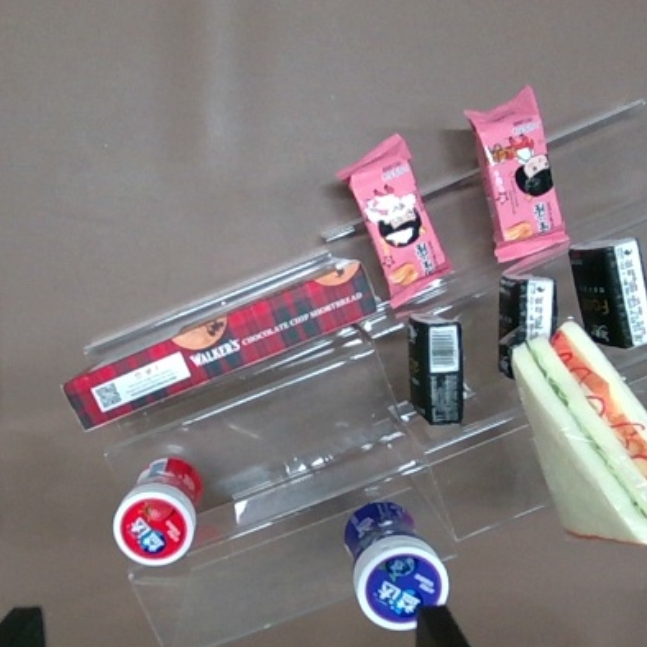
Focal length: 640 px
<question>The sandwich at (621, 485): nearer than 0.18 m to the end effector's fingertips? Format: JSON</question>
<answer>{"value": false}</answer>
